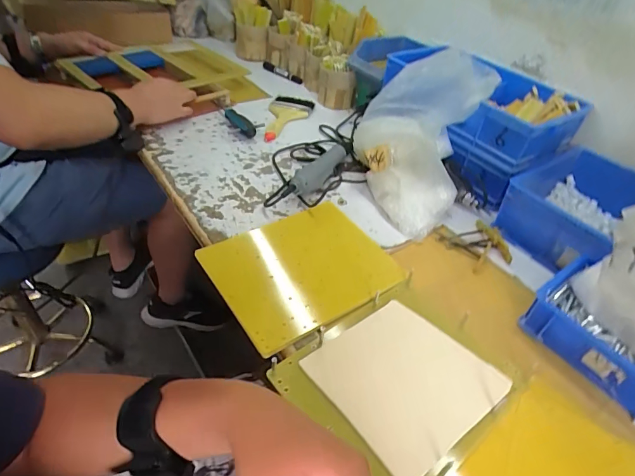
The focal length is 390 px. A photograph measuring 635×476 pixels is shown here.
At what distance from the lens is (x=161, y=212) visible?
967 millimetres

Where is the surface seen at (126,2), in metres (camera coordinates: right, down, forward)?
(-0.598, -0.739, 1.234)

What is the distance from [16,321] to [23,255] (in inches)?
14.21

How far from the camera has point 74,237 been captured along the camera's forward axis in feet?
2.855

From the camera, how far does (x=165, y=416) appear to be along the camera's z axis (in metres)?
0.281

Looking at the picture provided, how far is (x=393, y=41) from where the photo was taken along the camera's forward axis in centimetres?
92.7

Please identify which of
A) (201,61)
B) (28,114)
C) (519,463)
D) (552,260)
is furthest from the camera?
(201,61)

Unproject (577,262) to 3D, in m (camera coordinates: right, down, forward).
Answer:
(0.354, 0.033, 0.538)

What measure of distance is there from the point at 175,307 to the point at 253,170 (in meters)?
0.653

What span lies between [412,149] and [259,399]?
20.52 inches

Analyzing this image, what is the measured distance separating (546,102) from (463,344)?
0.481 meters

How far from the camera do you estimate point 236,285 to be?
0.526 metres

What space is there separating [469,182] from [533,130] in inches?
5.20

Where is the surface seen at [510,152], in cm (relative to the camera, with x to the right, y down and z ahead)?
(32.5, -14.4, 66.4)

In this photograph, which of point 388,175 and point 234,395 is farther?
point 388,175

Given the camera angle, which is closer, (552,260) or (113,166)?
(552,260)

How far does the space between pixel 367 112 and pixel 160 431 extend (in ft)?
2.071

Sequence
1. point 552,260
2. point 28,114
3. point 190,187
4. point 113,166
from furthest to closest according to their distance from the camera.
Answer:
point 113,166
point 190,187
point 552,260
point 28,114

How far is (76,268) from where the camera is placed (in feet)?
4.622

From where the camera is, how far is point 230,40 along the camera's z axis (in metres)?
1.268

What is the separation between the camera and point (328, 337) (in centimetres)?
48.8

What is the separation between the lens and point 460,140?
71.0 cm

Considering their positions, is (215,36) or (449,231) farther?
(215,36)
